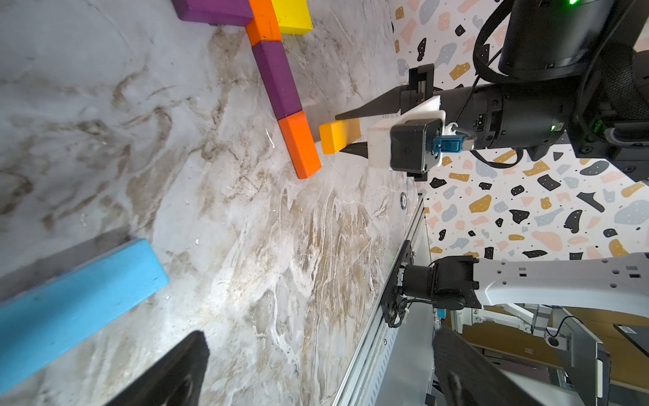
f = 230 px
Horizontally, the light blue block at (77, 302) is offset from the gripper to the left.
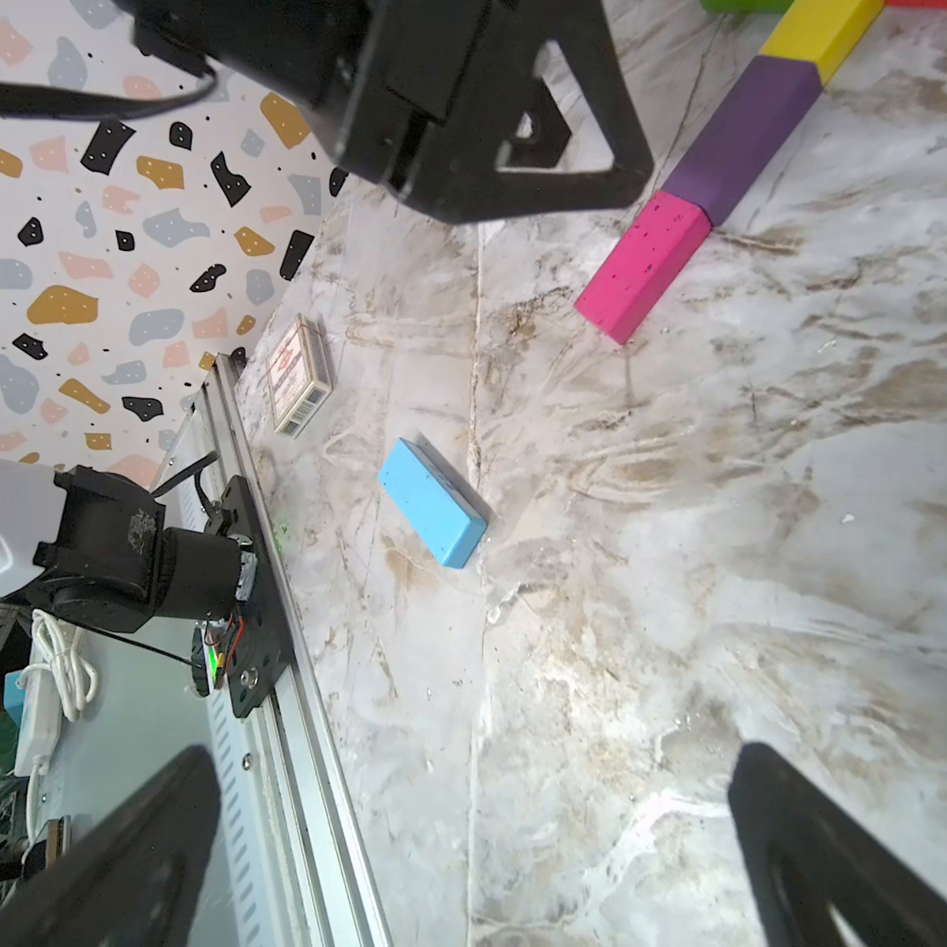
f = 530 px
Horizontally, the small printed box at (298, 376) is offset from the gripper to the left.
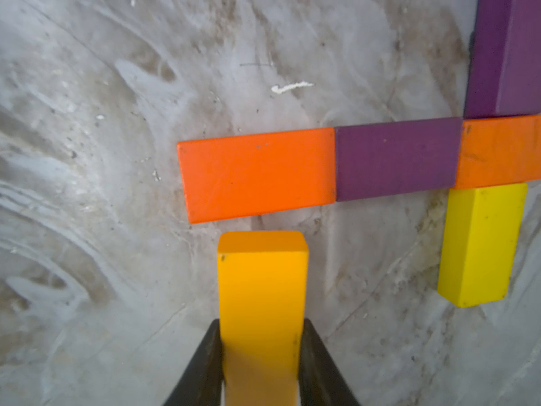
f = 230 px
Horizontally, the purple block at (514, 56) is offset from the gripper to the right.
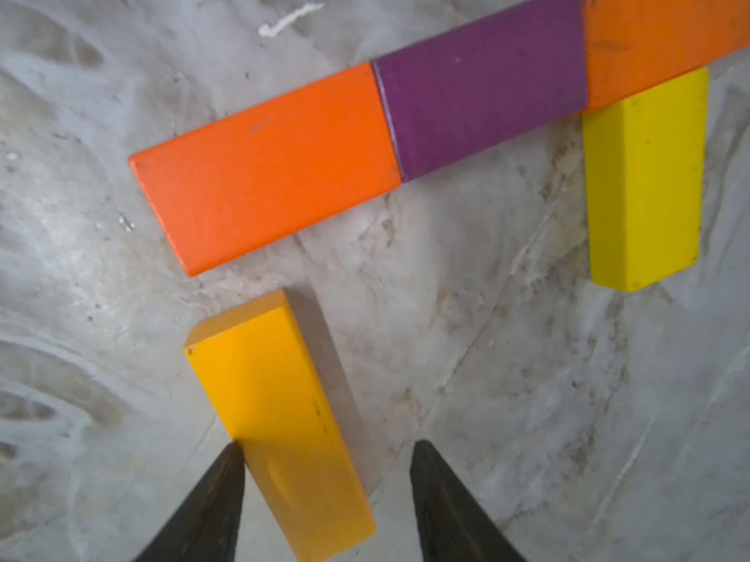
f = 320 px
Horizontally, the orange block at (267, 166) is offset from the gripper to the left.
